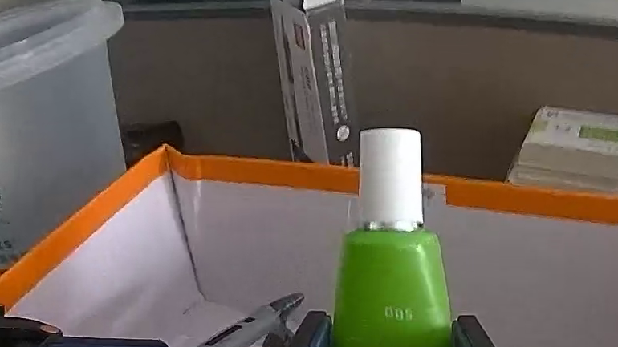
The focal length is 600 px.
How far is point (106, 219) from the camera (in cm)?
25.6
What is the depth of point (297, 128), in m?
0.423
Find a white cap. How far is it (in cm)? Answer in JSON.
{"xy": [391, 178], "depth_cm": 13.6}
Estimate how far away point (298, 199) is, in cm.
26.9
